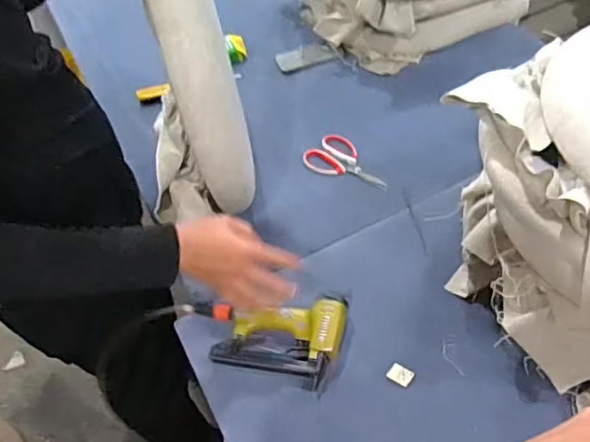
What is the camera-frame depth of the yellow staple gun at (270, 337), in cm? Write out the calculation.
Opposite edges: (211, 348), (341, 348)
Physical size parallel to the image plane ≈ 19.9 cm
Apparent size = 341 - 211 = 130 px
Focal length ≈ 560 px
Distance = focal length × physical size / apparent size = 560 × 19.9 / 130 = 85.7 cm
